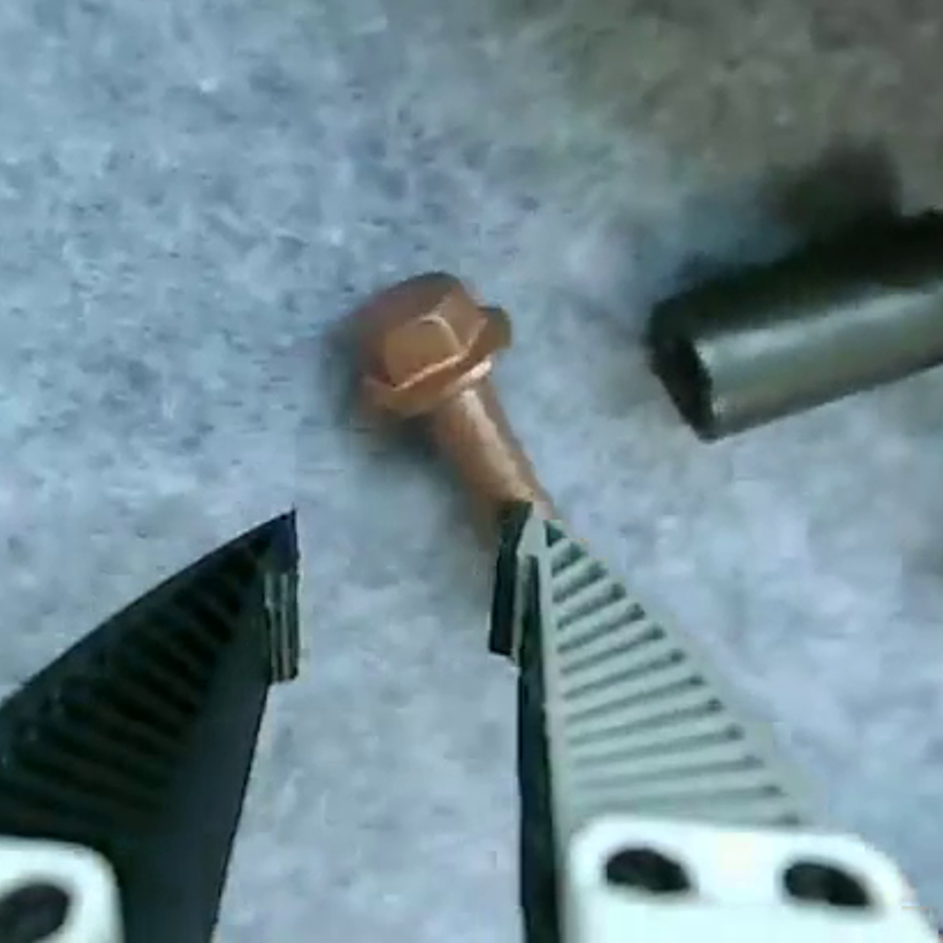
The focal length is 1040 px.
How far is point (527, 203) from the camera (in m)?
0.122
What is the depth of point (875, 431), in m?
0.136
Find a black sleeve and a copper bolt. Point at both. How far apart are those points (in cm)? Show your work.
Black sleeve: pixel (829, 323), depth ≈ 12.2 cm
Copper bolt: pixel (435, 364), depth ≈ 12.4 cm
Gap in the image plane ≈ 4.6 cm
Depth gap = 12.4 - 12.2 = 0.2 cm
Total distance = √(gap in the image plane² + depth gap²) = √(4.6² + 0.2²) = 4.6 cm
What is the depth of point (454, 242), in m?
0.123
